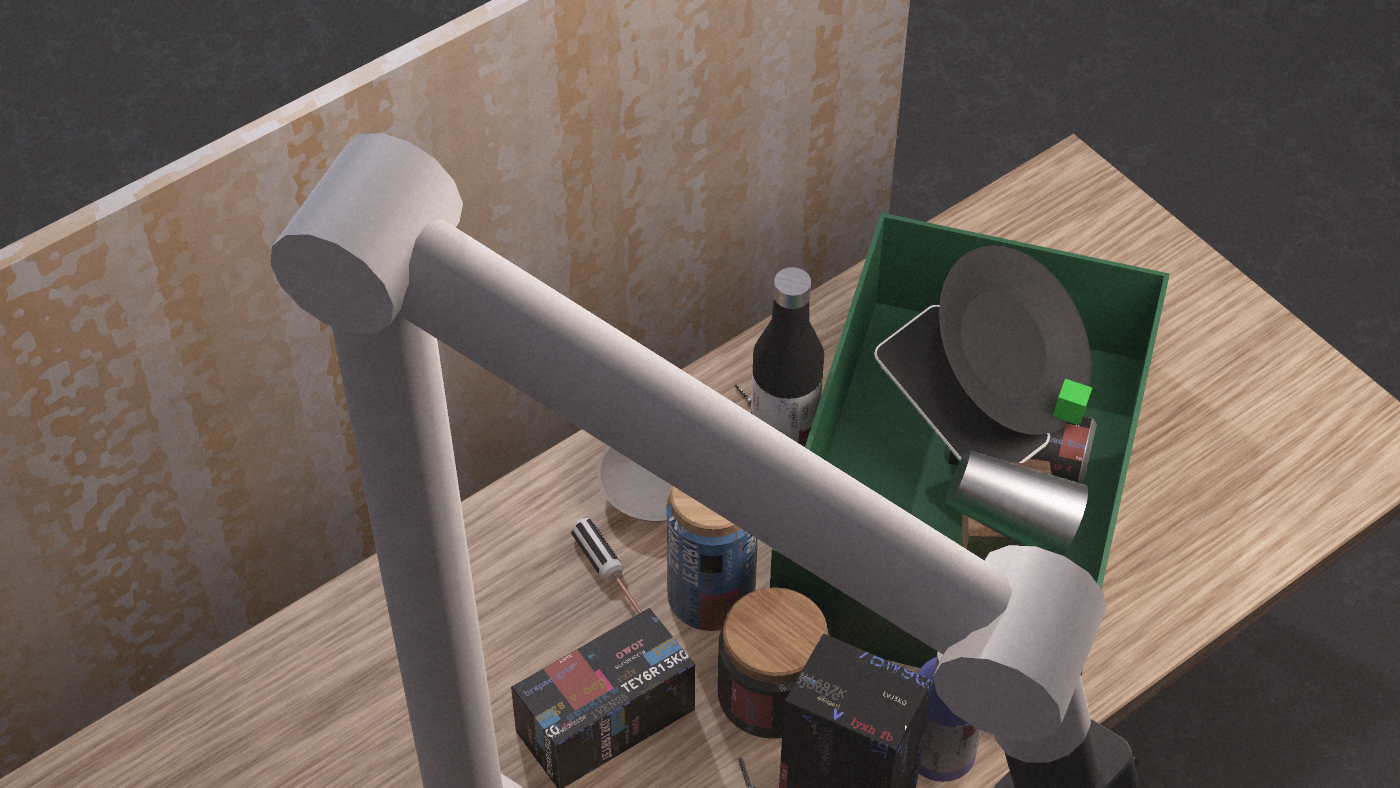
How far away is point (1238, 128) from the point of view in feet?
11.034

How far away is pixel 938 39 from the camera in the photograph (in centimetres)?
347.2

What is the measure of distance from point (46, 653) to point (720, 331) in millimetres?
831

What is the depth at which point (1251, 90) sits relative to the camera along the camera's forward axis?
3410mm

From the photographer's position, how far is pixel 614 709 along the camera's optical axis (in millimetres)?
1870

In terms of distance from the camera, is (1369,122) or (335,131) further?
(1369,122)

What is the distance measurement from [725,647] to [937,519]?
0.277 metres

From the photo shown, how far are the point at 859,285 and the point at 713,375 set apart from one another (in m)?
0.174

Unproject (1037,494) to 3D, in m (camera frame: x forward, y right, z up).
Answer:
(1.947, 0.275, -0.082)

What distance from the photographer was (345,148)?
1232 mm

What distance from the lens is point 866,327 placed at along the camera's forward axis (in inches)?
86.11

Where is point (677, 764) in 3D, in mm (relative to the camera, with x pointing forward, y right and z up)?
(1921, -18, -298)

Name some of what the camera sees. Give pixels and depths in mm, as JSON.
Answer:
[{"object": "screwdriver", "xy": [600, 554], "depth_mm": 2021}, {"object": "plate", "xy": [1012, 337], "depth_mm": 2056}]

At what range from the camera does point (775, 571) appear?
75.92 inches

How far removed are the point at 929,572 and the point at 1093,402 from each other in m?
0.952

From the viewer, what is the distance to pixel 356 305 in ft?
3.951

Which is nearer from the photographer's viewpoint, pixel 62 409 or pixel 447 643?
pixel 447 643

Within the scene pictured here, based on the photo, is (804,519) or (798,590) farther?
(798,590)
